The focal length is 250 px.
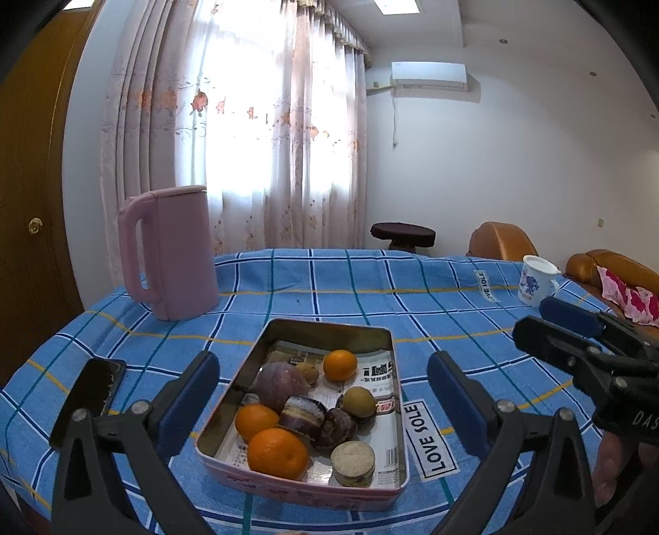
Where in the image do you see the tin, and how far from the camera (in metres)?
(325,329), 0.302 metres

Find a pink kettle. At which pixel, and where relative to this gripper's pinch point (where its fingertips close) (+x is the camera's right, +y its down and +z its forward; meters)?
(169, 251), offset (-0.236, -0.081, 0.205)

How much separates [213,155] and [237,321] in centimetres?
96.0

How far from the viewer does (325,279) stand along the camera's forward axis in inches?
19.46

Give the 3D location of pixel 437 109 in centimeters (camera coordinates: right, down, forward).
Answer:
(119.3, -178.2, 195.4)

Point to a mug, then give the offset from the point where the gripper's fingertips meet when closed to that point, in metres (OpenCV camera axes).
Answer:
[535,285], offset (0.474, -0.025, 0.280)

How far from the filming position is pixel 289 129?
1.28m

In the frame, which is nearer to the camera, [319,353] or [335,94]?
[319,353]

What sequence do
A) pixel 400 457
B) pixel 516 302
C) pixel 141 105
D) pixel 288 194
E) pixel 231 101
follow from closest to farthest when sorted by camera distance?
1. pixel 400 457
2. pixel 516 302
3. pixel 141 105
4. pixel 231 101
5. pixel 288 194

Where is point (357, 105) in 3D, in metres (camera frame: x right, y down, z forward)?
(0.349, -1.757, 2.046)

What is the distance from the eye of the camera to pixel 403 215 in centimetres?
253.3

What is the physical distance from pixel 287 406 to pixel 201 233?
31.2cm

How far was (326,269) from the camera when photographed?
503 mm

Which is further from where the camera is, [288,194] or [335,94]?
[335,94]

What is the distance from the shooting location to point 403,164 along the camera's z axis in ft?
7.72

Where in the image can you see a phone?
(88, 401)

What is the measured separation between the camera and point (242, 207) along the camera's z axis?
1.24 meters

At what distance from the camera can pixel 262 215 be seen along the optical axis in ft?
4.52

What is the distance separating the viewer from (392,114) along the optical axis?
2192 millimetres

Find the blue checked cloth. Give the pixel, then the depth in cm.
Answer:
[370, 283], 49.1 cm

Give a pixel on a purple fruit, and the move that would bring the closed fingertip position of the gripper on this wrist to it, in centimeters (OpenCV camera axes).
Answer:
(280, 382), offset (-3.6, 5.3, 7.4)

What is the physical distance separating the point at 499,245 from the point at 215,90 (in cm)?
173.1

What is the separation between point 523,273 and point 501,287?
6.8 cm
